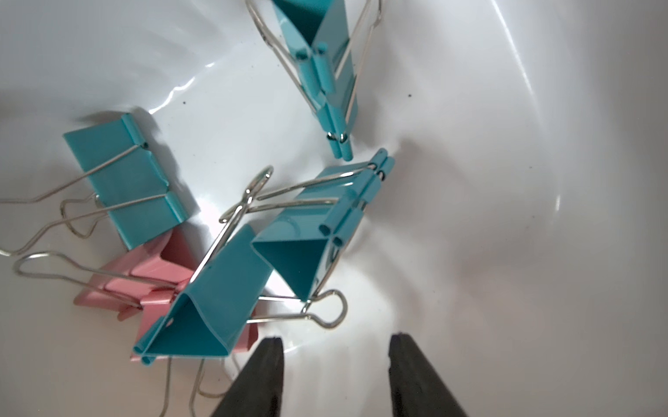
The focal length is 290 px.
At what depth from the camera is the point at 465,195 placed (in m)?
0.128

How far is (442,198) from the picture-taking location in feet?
0.426

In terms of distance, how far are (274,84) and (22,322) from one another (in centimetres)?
13.8

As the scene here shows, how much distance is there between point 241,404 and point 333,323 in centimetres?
8.3

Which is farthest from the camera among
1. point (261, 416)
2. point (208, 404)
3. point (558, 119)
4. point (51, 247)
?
point (208, 404)

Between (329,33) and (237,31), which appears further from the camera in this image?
(237,31)

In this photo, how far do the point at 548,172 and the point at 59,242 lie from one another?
220 millimetres

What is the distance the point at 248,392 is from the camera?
0.241ft

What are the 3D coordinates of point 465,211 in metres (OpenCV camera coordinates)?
(0.058, 0.001, 0.130)

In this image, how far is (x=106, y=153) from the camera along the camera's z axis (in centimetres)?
12.3

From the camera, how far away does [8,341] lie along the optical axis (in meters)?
0.115

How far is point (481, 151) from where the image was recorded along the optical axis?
4.85 inches

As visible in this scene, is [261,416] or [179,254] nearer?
[261,416]

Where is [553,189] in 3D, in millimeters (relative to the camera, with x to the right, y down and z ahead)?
(90, -8, 121)

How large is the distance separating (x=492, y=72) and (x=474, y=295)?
0.087 metres

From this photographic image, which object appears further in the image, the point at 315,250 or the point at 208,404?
the point at 208,404

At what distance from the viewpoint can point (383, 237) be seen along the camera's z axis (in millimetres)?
137

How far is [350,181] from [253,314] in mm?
88

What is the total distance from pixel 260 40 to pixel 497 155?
0.111 meters

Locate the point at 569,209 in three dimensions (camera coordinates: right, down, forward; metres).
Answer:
(0.094, 0.000, 0.117)

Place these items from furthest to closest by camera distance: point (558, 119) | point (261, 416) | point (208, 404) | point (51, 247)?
point (208, 404) > point (51, 247) > point (558, 119) > point (261, 416)

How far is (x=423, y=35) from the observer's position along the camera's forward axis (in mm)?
116

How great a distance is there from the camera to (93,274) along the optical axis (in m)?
0.147
